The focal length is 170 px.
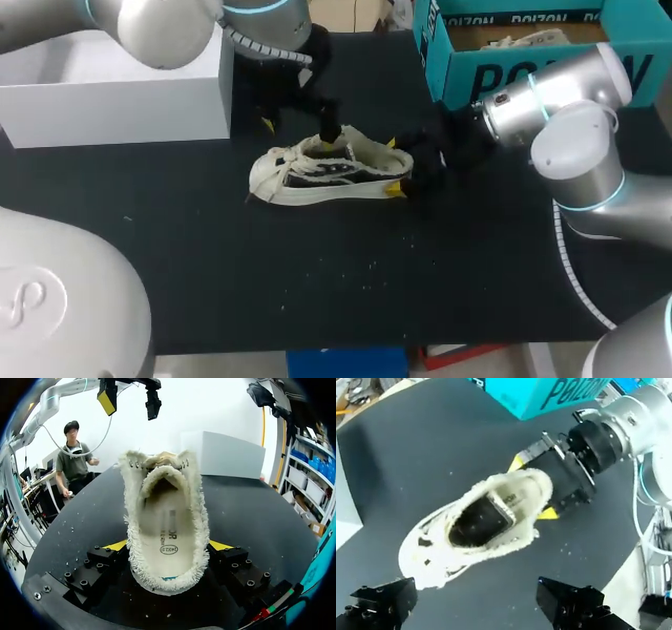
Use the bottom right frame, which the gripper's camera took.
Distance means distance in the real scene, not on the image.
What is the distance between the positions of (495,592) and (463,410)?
0.365m

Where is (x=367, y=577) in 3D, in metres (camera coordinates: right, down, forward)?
(-0.238, 0.126, 0.199)

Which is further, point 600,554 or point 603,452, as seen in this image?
point 600,554

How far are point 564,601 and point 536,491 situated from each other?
0.222 metres

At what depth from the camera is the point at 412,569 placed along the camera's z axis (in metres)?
0.179

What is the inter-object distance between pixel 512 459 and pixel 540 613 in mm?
294

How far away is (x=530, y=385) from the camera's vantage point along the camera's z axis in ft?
0.810

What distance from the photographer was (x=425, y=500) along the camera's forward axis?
25.8cm

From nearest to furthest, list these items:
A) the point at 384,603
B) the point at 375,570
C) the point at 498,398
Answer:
the point at 384,603
the point at 375,570
the point at 498,398

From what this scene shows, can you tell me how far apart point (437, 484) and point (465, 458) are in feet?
0.228

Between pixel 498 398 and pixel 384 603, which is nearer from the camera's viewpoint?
pixel 384 603

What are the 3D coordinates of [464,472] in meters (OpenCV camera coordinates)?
(-0.068, -0.056, 0.284)

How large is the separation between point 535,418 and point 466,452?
0.187 meters

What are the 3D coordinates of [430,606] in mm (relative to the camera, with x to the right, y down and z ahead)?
(-116, 169, 218)

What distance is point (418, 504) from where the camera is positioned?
25.4 cm

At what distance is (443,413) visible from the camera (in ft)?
1.007

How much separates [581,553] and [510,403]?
34.2 centimetres

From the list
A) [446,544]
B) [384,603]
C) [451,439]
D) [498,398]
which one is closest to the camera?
[384,603]

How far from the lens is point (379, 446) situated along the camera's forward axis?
0.260m

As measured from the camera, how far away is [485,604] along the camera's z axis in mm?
240

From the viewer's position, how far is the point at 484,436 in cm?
31.1

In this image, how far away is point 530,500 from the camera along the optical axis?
27.4 centimetres

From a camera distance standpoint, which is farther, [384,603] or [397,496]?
[397,496]
